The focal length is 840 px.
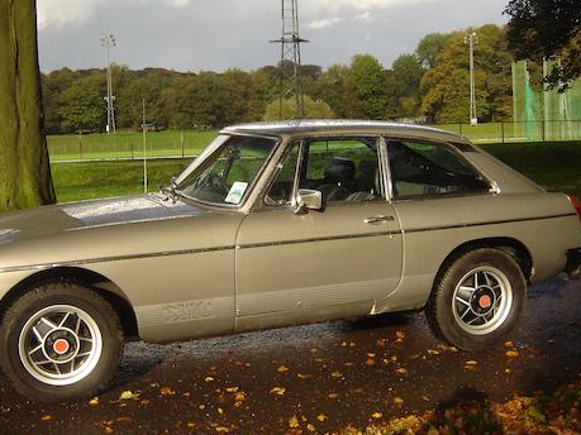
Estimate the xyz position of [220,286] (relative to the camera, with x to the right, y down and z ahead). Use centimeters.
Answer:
(-45, 45, 546)

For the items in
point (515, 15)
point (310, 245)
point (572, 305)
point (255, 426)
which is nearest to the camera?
point (255, 426)

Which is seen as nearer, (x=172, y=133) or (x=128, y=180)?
(x=128, y=180)

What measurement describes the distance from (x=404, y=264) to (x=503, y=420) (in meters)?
1.54

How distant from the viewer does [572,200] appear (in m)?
6.82

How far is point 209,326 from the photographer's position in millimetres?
5534

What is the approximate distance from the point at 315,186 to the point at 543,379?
2022 mm

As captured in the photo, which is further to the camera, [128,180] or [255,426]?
[128,180]

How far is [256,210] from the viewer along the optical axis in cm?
562

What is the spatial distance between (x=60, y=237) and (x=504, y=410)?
9.43 ft

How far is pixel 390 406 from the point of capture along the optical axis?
5.14 m

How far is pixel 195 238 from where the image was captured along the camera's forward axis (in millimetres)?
5403

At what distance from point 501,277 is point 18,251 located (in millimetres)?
3521

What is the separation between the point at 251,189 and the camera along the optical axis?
5684mm

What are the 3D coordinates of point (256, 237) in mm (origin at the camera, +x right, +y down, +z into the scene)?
(-225, 129, 5534)

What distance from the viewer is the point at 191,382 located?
567 centimetres

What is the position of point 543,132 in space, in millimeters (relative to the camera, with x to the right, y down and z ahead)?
(16079, -5428, 54216)

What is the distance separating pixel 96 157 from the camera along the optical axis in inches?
2242

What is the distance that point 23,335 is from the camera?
5.09m

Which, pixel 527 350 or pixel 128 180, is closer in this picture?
pixel 527 350

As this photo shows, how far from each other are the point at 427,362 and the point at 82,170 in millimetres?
29402

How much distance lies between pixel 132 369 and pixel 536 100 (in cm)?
6551

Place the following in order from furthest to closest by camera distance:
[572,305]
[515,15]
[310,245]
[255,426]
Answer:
[515,15] > [572,305] > [310,245] > [255,426]
